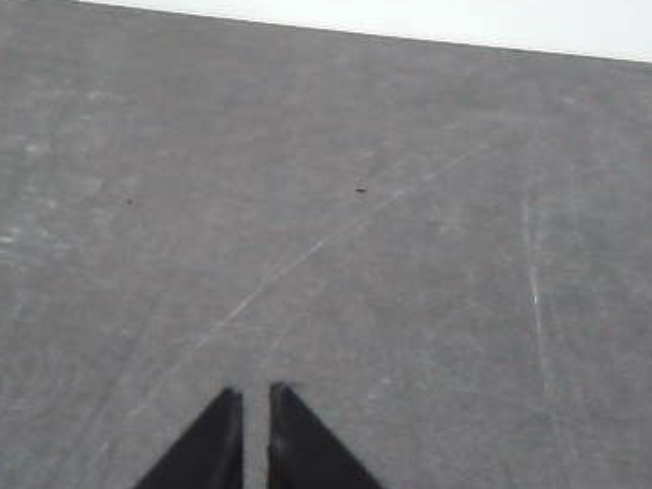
- Give me the depth of the surface at (156,181).
- 44.1 cm
- Checking: how far is the surface at (208,69) from my camera right now?
- 59.1 cm
- Which lies at a shorter distance from the camera: the surface at (521,251) or the surface at (224,46)?
- the surface at (521,251)
- I'm checking: the surface at (515,18) further than 40 cm from the camera?
- yes
- Relative to the camera, is the surface at (302,322) nearer than the surface at (6,369)?
- no
